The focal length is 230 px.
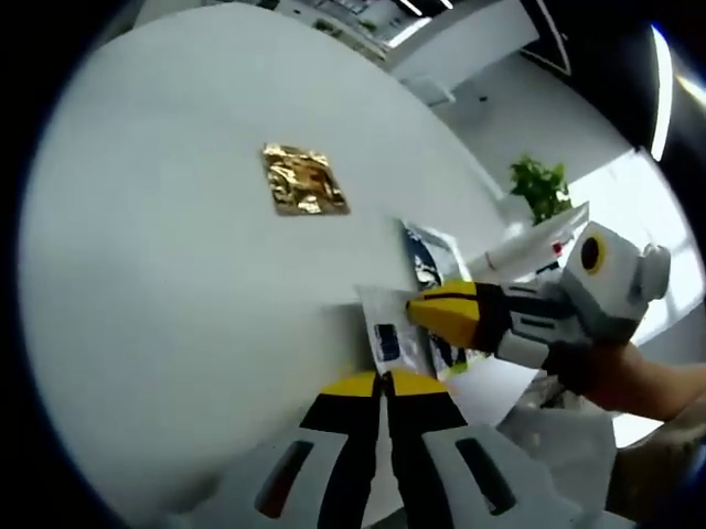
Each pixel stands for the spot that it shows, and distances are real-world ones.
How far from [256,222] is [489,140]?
9.644 ft

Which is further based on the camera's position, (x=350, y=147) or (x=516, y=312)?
(x=350, y=147)

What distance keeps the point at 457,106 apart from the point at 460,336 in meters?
3.386

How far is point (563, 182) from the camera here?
0.735 m

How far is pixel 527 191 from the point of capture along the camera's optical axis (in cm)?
75.3

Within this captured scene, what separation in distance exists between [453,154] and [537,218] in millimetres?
461

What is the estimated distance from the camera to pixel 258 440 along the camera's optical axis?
0.073 metres

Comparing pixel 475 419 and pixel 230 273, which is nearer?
pixel 230 273

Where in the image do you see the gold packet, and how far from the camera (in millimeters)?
[303,179], 159 millimeters

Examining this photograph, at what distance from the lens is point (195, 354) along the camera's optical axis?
0.238ft

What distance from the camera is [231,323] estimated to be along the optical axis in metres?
0.090

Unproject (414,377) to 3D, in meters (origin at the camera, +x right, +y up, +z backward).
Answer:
(0.017, -0.047, -0.094)

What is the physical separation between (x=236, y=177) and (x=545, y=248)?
331 millimetres

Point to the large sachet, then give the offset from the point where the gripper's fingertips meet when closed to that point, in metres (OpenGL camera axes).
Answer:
(425, 251), offset (0.052, 0.069, -0.103)

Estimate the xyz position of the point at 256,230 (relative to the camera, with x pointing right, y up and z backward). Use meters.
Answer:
(-0.067, 0.022, -0.118)

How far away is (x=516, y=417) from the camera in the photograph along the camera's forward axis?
234 millimetres

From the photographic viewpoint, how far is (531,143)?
1867mm

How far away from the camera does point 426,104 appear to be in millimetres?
1083

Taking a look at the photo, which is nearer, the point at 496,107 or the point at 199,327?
the point at 199,327
